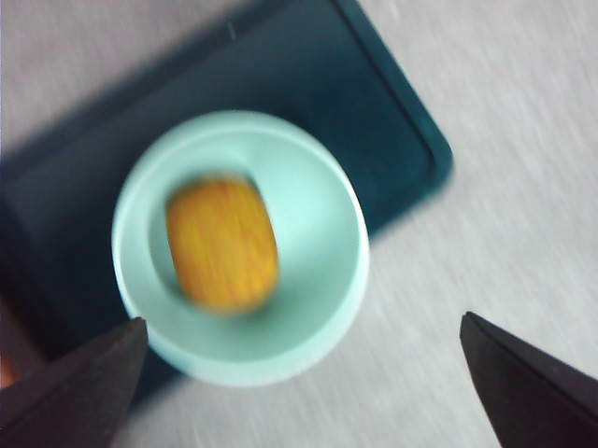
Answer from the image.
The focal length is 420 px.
Determine the lateral and vertical displacement of the end effector required to align it with the bowl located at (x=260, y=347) in the end effector's frame. No need to be exact. Left 0.03m, down 0.07m.
Along the line the hand is pointing, how far ahead of the fingertips does the bowl lie? No need to be exact. 0.08m.
